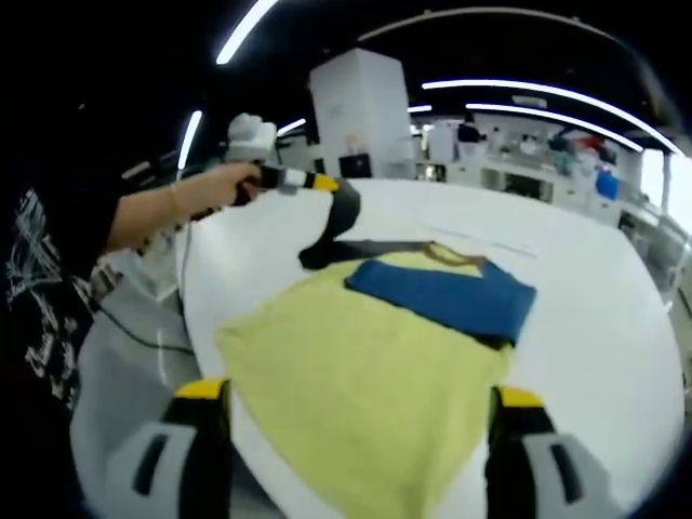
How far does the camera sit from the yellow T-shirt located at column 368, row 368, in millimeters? 237
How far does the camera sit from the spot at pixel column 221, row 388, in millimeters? 83
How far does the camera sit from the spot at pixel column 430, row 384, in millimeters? 204
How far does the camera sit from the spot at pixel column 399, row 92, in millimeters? 2473
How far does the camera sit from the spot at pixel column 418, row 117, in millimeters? 4154
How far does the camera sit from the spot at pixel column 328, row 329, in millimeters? 300
